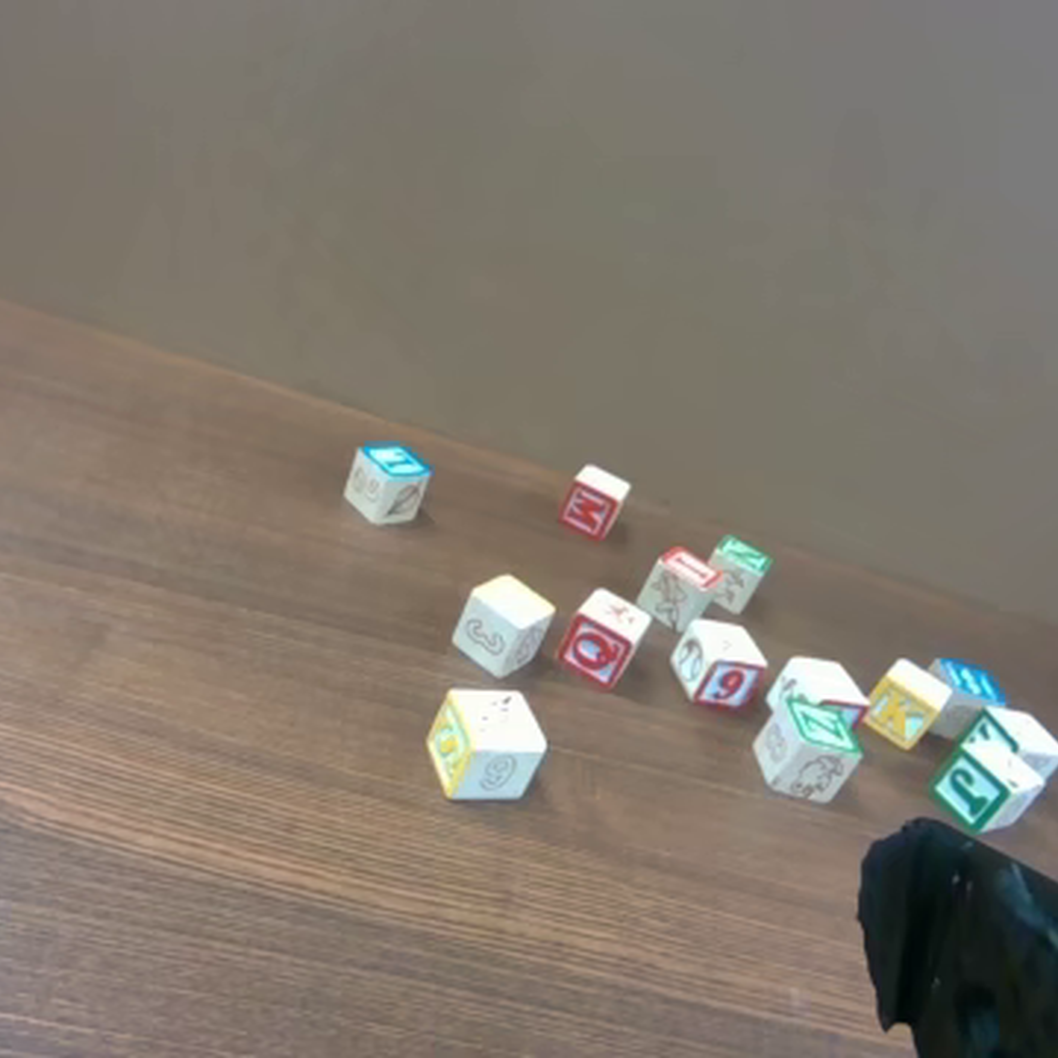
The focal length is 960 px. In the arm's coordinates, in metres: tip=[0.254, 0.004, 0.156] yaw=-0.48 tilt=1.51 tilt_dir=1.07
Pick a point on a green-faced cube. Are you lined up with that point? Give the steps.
Green-faced cube: at (809, 753)
Going straight down, the gripper lands: below the picture
Offset right in the picture: about 0.215 m
Offset up in the picture: about 0.241 m
Picture right, in the arm's axes = (cos(yaw), sin(yaw)) = (cos(-0.48), sin(-0.48)) = (0.887, -0.462)
Picture up, in the arm's axes = (-sin(yaw), cos(yaw)) = (0.462, 0.887)
Move = offset right * picture right + offset up * picture up = 0.215 * (0.887, -0.462) + 0.241 * (0.462, 0.887) = (0.302, 0.114) m
Target = tip + move = (0.254, 0.004) + (0.302, 0.114) = (0.556, 0.118) m
Length of the move = sqrt(0.302^2 + 0.114^2) = 0.323 m
Lined up (within 0.02 m)? 0.323 >= 0.02, so no
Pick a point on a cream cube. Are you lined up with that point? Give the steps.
Cream cube: at (718, 662)
Going straight down, the gripper lands: below the picture
Offset right in the picture: about 0.186 m
Offset up in the picture: about 0.291 m
Picture right, in the arm's axes = (cos(yaw), sin(yaw)) = (cos(-0.48), sin(-0.48)) = (0.887, -0.462)
Picture up, in the arm's axes = (-sin(yaw), cos(yaw)) = (0.462, 0.887)
Move = offset right * picture right + offset up * picture up = 0.186 * (0.887, -0.462) + 0.291 * (0.462, 0.887) = (0.299, 0.172) m
Target = tip + move = (0.254, 0.004) + (0.299, 0.172) = (0.553, 0.176) m
Length of the move = sqrt(0.299^2 + 0.172^2) = 0.345 m
Lined up (within 0.02 m)? 0.345 >= 0.02, so no
